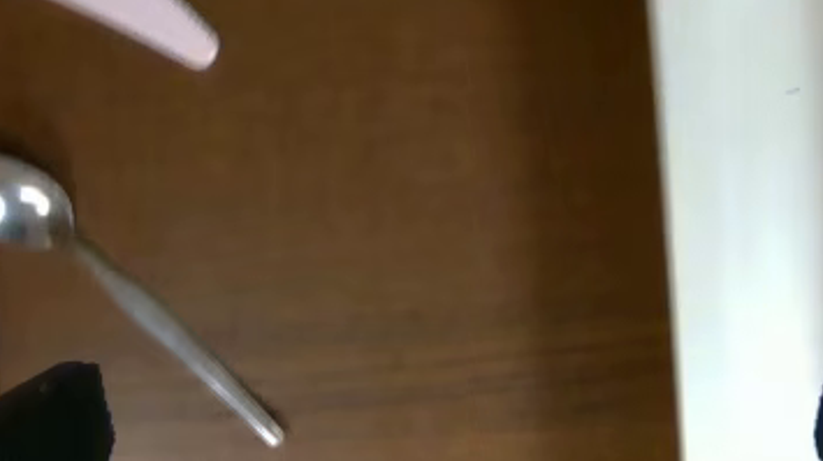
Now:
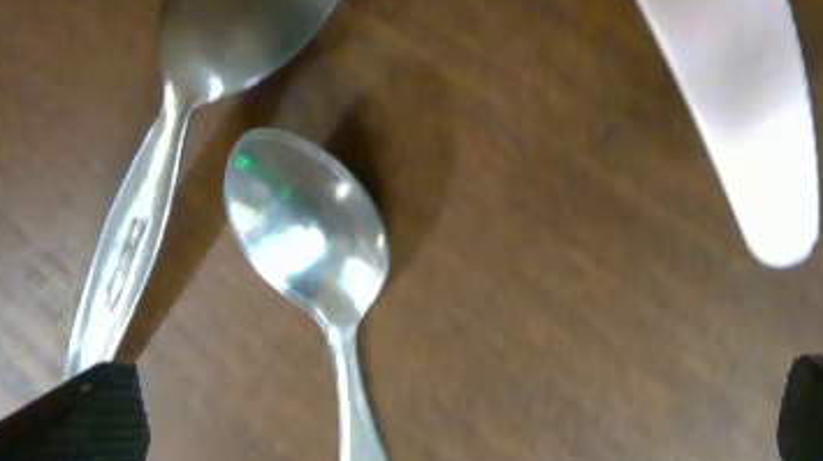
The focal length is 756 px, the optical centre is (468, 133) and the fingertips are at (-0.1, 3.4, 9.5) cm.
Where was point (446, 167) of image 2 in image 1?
[56, 136]
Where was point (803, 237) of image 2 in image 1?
[210, 49]
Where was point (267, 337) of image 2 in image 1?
[44, 284]
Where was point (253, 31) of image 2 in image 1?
out of view
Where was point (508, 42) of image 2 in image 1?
[40, 62]
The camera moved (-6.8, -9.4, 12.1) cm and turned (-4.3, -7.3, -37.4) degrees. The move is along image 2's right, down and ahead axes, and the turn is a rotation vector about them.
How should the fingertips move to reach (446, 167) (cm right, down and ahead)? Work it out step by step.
Same point in image 1: (56, 136)
Lens distortion: small
With the camera's turn undone = (56, 136) rotated by (4.3, 7.3, 37.4) degrees = (258, -127)
Disparity in y = -127 - 167 = -294 px
Pixels from centre = -127 - 133 = -260 px
Depth = (focal length × move down - pixels from centre × move ahead) / disparity = (756 × (-9.4) - (-260) × 12.1) / (-294) = (-7106.4 - (-3146)) / (-294) = -3960.4 / (-294) = 13.5 cm
Right of the camera = (x - centre x) × depth / focal length = (446 - 468) × 13.5 / 756 = -0.4 cm
Down from the camera = (y - centre y) × depth / focal length = (167 - 133) × 13.5 / 756 = 0.6 cm
Offset = (right, down, depth) - fingertips = (-0.4, 0.6, 13.5) - (-0.1, 3.4, 9.5) = (-0.3, -2.8, 4.0) cm
Would closing now pinch that exact spot? no
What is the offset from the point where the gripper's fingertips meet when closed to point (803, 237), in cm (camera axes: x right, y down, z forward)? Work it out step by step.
Same point in image 1: (210, 49)
Lens distortion: small
With the camera's turn undone = (210, 49) rotated by (4.3, 7.3, 37.4) degrees = (423, -111)
Disparity in x = 423 - 803 = -380 px
Pixels from centre = 423 - 468 = -45 px
Depth = (focal length × move right - pixels from centre × move ahead) / disparity = (756 × (-6.8) - (-45) × 12.1) / (-380) = (-5140.8 - (-544.5)) / (-380) = -4596.3 / (-380) = 12.1 cm
Right of the camera = (x - centre x) × depth / focal length = (803 - 468) × 12.1 / 756 = 5.4 cm
Down from the camera = (y - centre y) × depth / focal length = (237 - 133) × 12.1 / 756 = 1.7 cm
Offset = (right, down, depth) - fingertips = (5.4, 1.7, 12.1) - (-0.1, 3.4, 9.5) = (5.5, -1.7, 2.6) cm
Would closing now pinch that exact spot? no
